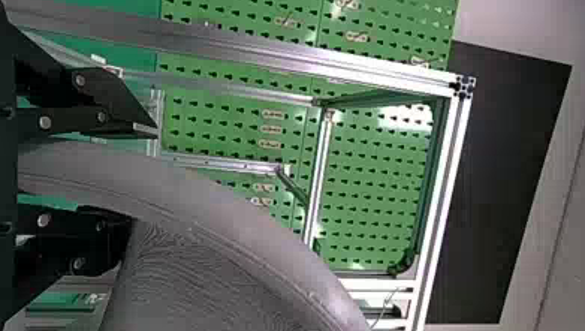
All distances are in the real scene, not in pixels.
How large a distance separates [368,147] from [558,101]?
930mm

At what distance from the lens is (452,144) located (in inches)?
11.37

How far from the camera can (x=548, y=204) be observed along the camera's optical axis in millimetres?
1532

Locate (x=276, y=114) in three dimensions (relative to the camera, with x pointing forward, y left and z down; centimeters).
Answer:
(108.7, 5.6, -17.1)

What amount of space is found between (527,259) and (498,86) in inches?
33.95

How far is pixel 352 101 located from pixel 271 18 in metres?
0.663

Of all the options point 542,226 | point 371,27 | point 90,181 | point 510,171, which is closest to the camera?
point 90,181

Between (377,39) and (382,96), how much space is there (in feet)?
2.650

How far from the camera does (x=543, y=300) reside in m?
1.625

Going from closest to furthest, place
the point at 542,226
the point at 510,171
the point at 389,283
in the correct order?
the point at 389,283 → the point at 510,171 → the point at 542,226

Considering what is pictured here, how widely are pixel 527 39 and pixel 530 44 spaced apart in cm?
2.4

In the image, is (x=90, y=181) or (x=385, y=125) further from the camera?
(x=385, y=125)

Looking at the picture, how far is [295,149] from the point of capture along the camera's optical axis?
1118 mm

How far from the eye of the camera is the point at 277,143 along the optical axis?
1.103m

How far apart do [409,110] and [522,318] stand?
1284mm

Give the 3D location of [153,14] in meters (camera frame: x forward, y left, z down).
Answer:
(0.974, 0.423, -0.460)

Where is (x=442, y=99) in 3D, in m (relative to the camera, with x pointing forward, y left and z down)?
(0.292, -0.134, -0.059)

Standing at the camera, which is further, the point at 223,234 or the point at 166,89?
the point at 166,89

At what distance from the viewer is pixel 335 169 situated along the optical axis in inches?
45.65

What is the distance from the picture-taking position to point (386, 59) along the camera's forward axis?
3.752ft

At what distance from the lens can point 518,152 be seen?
4.615 feet

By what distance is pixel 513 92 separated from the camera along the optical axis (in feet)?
4.435

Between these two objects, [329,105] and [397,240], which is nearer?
[329,105]
